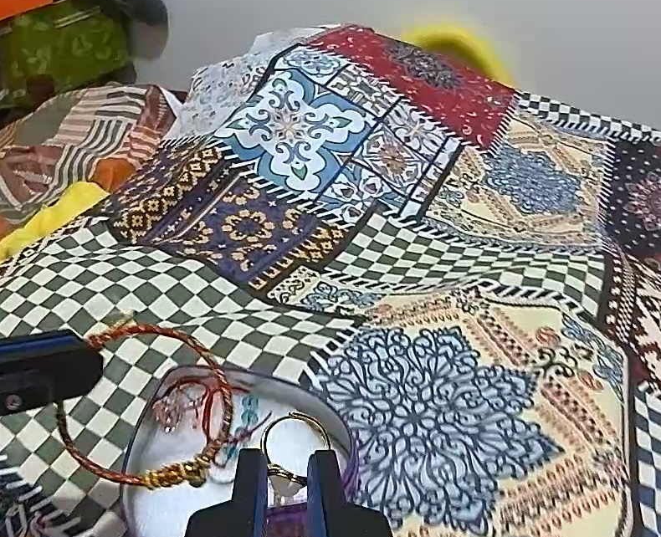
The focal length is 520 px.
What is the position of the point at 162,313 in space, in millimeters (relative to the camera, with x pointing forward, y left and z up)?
(316, 106, -27)

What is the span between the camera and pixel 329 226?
43.8 cm

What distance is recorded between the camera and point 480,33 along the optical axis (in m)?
1.182

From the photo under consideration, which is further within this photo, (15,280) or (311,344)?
(15,280)

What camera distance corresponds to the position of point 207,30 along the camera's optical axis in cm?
147.5

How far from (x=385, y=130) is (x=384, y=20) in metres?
0.923

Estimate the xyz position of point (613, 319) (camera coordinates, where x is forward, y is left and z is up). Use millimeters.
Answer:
(316, -195, -28)

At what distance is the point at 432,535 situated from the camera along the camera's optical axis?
18.6cm

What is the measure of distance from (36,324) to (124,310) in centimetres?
5.8

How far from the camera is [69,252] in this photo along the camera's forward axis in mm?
357

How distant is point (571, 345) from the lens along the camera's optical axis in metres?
0.270

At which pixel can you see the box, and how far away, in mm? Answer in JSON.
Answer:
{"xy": [169, 505], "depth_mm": 187}

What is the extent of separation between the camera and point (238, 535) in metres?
0.083

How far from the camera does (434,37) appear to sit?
123.8 cm

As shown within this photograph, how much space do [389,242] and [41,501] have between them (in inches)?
12.90

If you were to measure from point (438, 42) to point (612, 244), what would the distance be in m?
0.995

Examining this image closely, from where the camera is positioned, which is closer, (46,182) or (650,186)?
(650,186)

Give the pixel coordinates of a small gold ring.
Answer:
(284, 435)

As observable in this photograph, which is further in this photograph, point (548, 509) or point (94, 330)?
point (94, 330)
